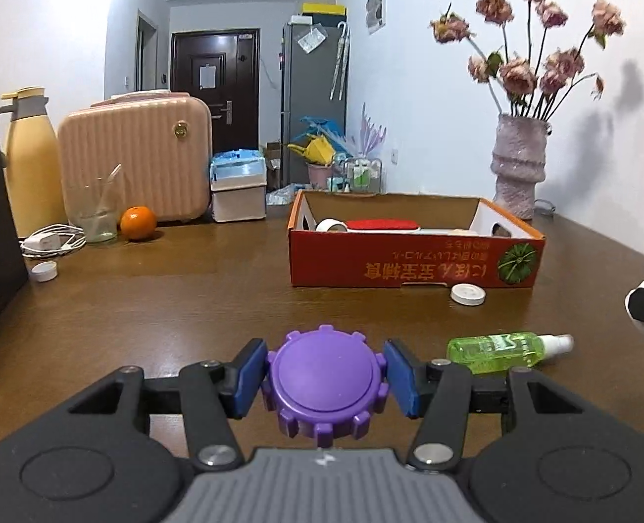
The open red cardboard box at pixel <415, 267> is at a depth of 42.3 centimetres.
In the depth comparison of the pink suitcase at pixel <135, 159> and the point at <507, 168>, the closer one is the pink suitcase at pixel <135, 159>.
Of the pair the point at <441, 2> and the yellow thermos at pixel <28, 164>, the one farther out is the point at <441, 2>.
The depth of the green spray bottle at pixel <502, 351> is 27.0 centimetres.
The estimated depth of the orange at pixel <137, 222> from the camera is 56.0 centimetres.
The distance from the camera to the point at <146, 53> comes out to 335.8 centimetres.
